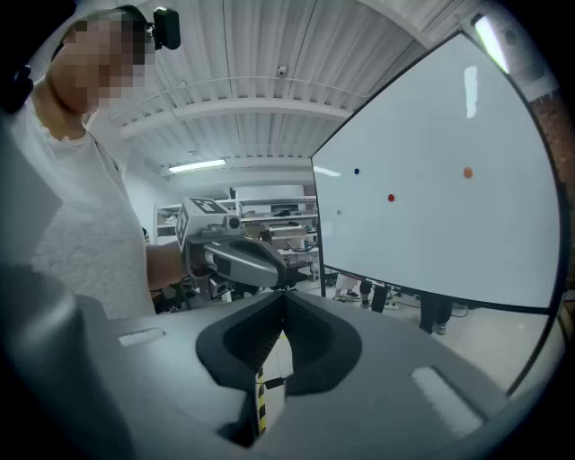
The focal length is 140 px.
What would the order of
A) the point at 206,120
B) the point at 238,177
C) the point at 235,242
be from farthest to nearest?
the point at 238,177 > the point at 206,120 > the point at 235,242

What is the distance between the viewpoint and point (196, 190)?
313.0cm

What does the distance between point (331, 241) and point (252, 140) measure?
246.4cm

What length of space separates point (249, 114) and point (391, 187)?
221.3 centimetres

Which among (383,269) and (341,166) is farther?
(341,166)

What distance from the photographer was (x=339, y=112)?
5.418 ft

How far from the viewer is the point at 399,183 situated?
0.46 m

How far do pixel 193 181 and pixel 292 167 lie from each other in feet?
8.53

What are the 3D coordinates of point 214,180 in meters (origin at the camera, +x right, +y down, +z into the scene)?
(-1.816, -1.193, 3.032)

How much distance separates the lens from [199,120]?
1545mm

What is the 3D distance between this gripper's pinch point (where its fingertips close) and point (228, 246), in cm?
10.1

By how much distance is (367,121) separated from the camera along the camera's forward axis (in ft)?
1.75

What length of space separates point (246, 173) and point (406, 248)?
3.49 metres

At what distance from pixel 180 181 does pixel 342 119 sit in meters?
3.78

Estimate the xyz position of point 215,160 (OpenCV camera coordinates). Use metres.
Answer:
(-1.284, -1.207, 2.102)

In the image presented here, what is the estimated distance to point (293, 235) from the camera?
271.3 cm

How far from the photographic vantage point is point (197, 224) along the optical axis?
0.18 metres

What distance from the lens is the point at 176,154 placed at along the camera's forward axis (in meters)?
2.11

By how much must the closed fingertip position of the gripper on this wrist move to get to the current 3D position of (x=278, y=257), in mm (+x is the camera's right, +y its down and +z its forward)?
(-4, -16, 62)

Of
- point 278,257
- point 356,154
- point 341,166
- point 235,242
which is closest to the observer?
point 278,257

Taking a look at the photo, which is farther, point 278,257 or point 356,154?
point 356,154

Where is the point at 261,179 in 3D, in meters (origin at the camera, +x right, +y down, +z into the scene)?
(-0.653, -1.255, 3.333)

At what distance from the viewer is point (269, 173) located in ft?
11.06

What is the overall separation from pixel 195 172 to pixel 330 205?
350.3 centimetres

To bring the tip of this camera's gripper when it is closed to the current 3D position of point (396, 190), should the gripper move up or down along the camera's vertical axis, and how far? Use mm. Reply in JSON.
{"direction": "up", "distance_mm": 210}

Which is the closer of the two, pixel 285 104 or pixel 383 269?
pixel 383 269

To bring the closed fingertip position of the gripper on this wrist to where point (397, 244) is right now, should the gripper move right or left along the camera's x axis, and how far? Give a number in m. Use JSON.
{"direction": "right", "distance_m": 0.480}
